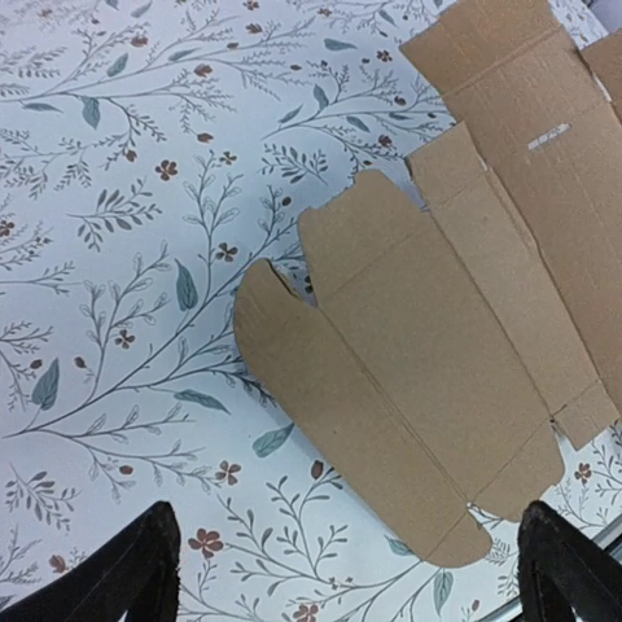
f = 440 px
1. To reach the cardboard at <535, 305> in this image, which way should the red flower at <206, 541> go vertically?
up
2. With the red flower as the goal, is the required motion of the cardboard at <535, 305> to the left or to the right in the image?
left
